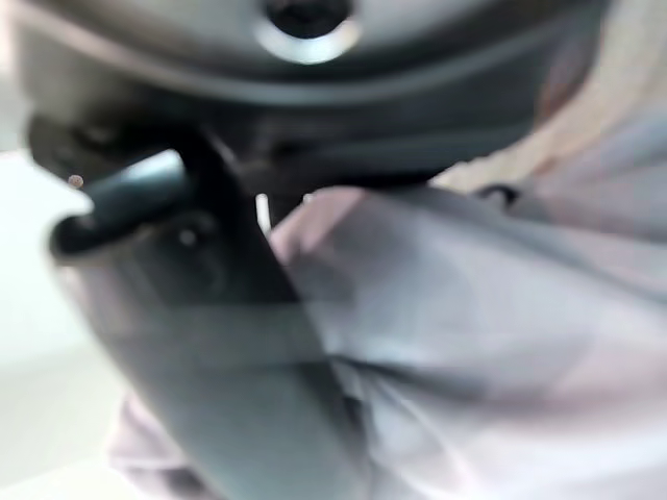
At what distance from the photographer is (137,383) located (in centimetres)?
6.7

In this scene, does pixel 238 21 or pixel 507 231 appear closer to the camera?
pixel 238 21

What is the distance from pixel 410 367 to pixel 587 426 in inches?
1.71

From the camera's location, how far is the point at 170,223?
0.205 ft

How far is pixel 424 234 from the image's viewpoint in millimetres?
80

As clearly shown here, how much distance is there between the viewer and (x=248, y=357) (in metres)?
0.072

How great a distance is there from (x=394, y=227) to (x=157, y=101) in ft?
0.187

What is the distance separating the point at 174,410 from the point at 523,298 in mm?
86

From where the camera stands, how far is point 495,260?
7.9cm

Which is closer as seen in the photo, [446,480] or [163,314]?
[163,314]

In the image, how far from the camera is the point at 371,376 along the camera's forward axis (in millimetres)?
86

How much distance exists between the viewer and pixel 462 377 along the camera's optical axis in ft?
0.273

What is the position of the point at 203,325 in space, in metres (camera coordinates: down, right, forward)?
(0.014, -0.029, 0.070)

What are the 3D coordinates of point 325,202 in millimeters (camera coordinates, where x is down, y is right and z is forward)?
(-17, -2, 92)

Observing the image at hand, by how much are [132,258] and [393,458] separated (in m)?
0.085

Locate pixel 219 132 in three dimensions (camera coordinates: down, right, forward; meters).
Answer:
(-0.025, -0.022, 0.062)

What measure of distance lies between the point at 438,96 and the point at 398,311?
0.166 feet

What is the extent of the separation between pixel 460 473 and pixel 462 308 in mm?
44

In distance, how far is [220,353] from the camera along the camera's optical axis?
0.069 meters

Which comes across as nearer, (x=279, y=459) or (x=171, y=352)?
(x=171, y=352)

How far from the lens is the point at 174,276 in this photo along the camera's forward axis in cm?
6.7
